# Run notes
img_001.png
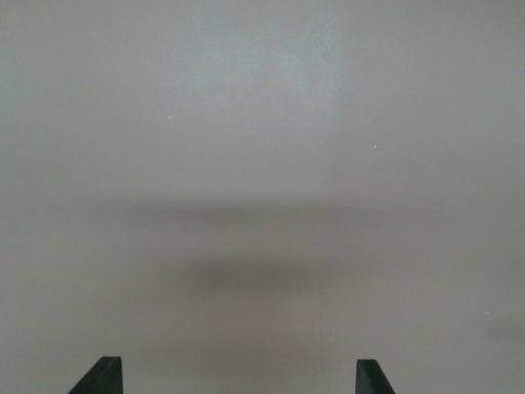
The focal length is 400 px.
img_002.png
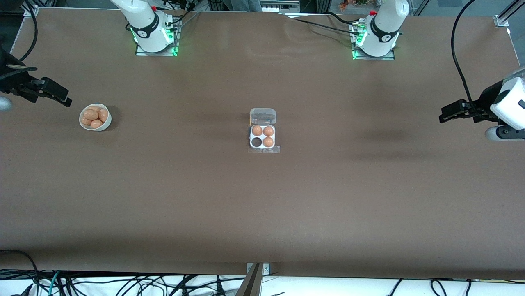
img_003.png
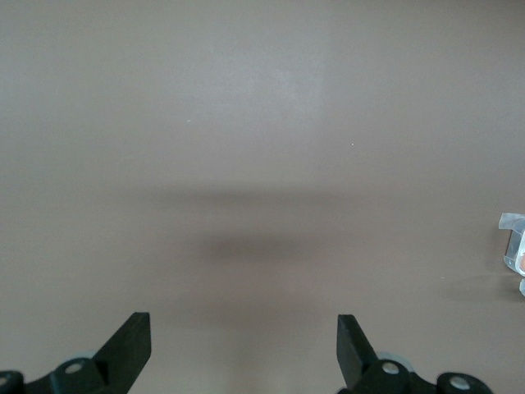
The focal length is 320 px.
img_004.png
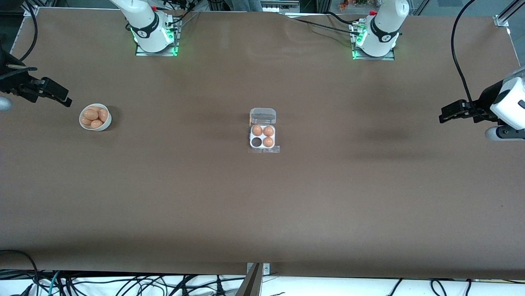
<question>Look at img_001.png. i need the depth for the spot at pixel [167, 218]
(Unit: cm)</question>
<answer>55.2 cm.</answer>
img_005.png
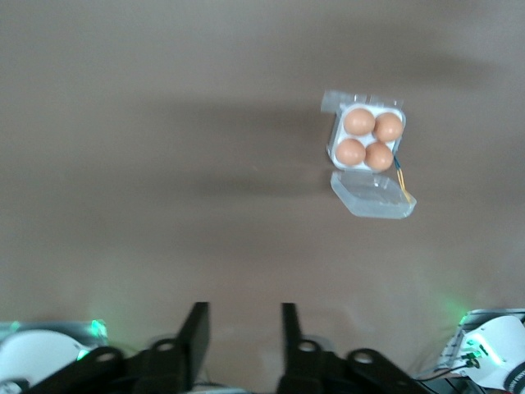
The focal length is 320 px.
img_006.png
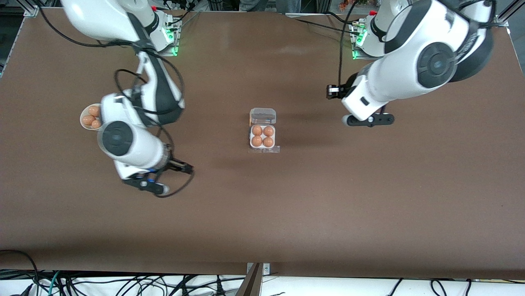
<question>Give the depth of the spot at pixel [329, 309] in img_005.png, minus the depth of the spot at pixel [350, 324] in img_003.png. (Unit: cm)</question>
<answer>55.5 cm.</answer>
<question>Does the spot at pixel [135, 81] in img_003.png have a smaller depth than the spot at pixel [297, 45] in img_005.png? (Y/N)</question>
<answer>N.</answer>
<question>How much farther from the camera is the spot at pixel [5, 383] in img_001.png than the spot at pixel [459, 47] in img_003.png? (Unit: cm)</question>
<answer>7.8 cm.</answer>
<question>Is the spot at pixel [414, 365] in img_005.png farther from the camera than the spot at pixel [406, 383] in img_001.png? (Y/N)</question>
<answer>Y.</answer>
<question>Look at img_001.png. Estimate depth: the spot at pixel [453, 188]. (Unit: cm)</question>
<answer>55.2 cm.</answer>
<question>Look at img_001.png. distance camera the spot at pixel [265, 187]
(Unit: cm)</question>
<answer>54.7 cm.</answer>
